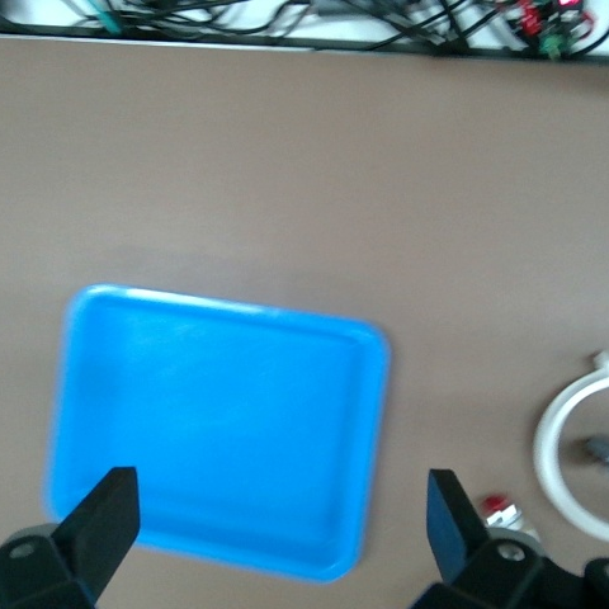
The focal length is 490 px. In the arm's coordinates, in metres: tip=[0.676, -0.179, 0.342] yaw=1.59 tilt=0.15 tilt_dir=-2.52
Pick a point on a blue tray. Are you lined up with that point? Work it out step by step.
Blue tray: at (240, 406)
Going straight down, the gripper lands at: (332, 381)
Error right in the picture ≈ -0.098 m
Error up in the picture ≈ -0.026 m
Picture right, in the arm's axes = (cos(yaw), sin(yaw)) = (cos(1.59), sin(1.59)) = (-0.019, 1.000)
Picture up, in the arm's axes = (-sin(yaw), cos(yaw)) = (-1.000, -0.019)
Move = error right · picture right + error up · picture up = -0.098 · (-0.019, 1.000) + (-0.026) · (-1.000, -0.019) = (0.028, -0.098) m
New position = tip + move = (0.676, -0.179) + (0.028, -0.098) = (0.704, -0.277) m
Distance to move = √(0.028² + (-0.098)²) = 0.102 m
Lined up (within 0.02 m)? 0.102 ≥ 0.02, so no
